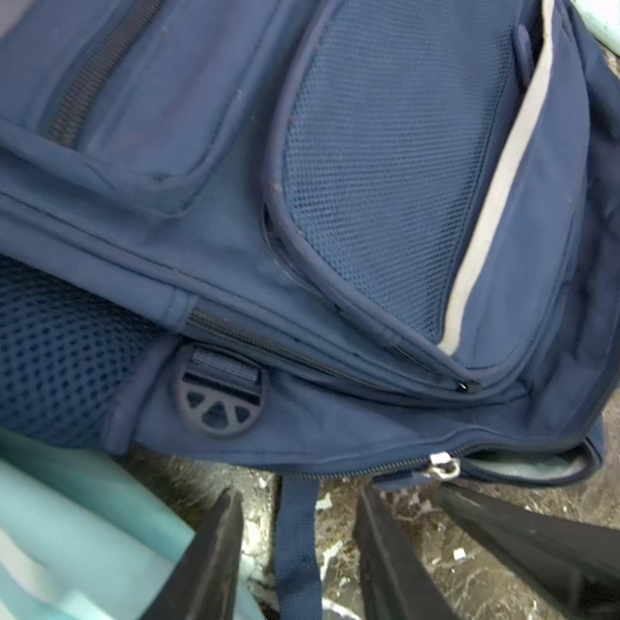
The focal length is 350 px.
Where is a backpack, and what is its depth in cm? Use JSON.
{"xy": [342, 192], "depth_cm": 12.2}
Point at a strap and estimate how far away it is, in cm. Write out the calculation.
Position in the image: (297, 573)
Edges: (275, 549), (315, 548)
Apparent size = √((315 - 275)² + (549 - 548)²) = 40 px
Physical size ≈ 2.1 cm
Distance = focal length × physical size / apparent size = 350 × 2.1 / 40 = 18.4 cm
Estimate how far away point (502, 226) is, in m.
0.161
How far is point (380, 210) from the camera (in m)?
0.132
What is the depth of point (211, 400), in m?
0.105
